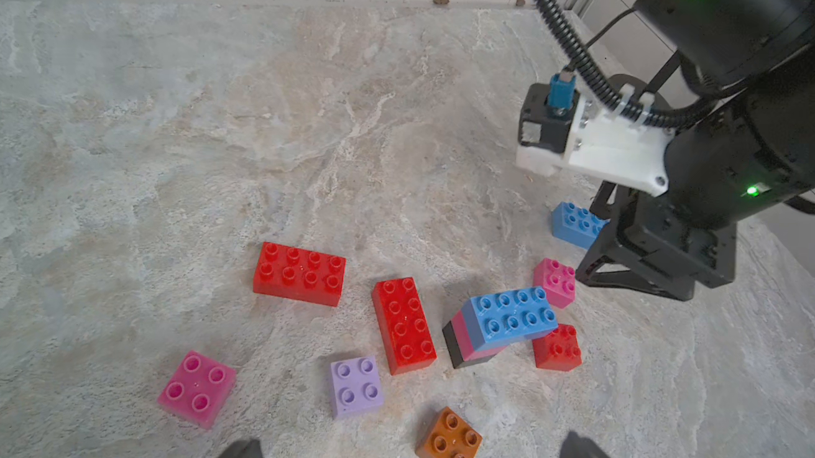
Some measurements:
(1) Give me the depth of the lilac brick located at (358, 396).
Solution: The camera is 268 millimetres from the lilac brick located at (358, 396).
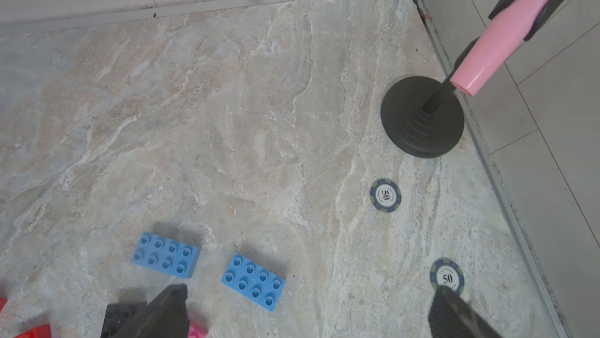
(2) Give me the depth of the blue brick located at (246, 277).
Solution: The camera is 309 millimetres from the blue brick located at (246, 277).
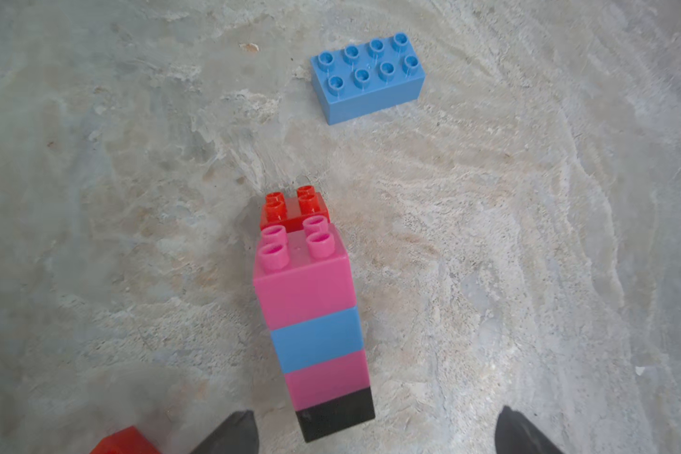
(3) Give me the depth of the pink brick located at (329, 379).
Solution: The camera is 120 millimetres from the pink brick located at (329, 379).
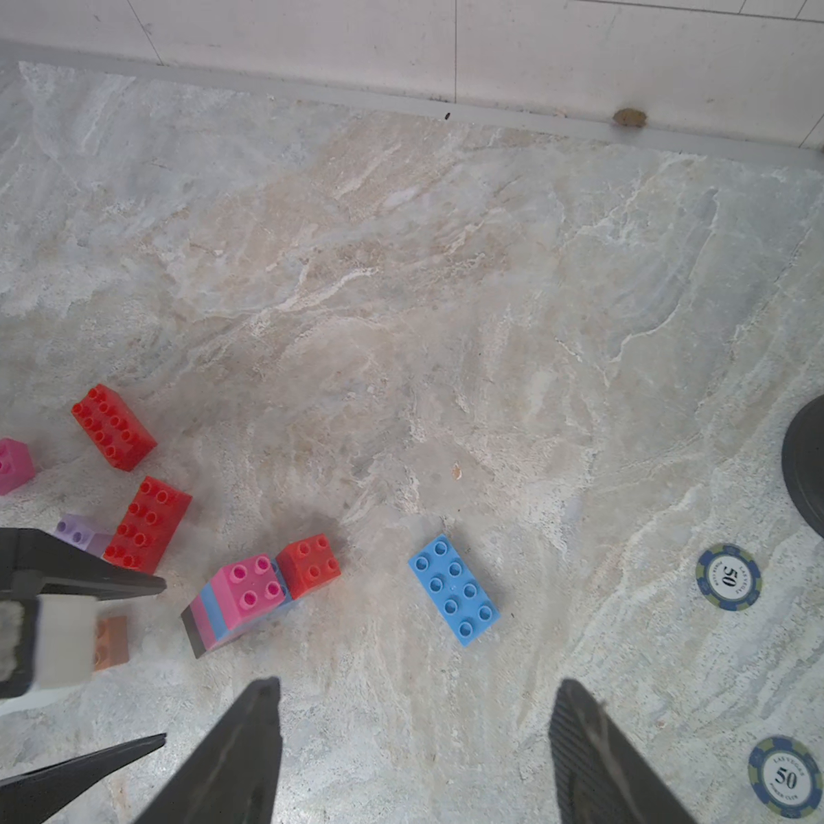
(4) Give me the depth of the poker chip located at (726, 568).
Solution: The camera is 313 millimetres from the poker chip located at (726, 568).
